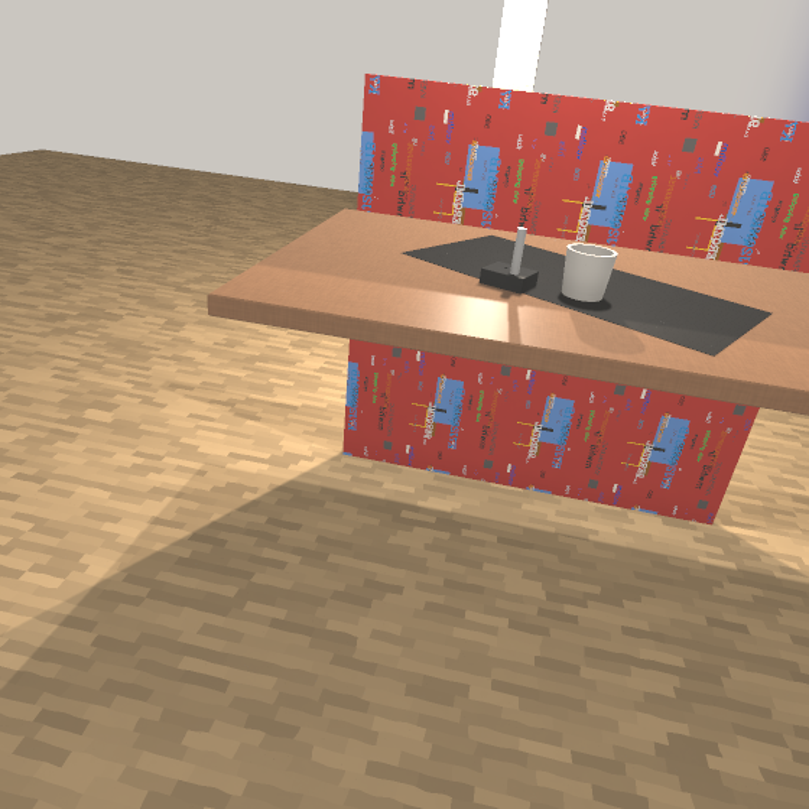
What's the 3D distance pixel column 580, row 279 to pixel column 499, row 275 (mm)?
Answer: roughly 115 mm
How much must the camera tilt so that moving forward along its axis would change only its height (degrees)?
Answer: roughly 62°
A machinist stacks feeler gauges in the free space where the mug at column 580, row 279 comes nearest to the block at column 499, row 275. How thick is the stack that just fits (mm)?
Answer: roughly 37 mm
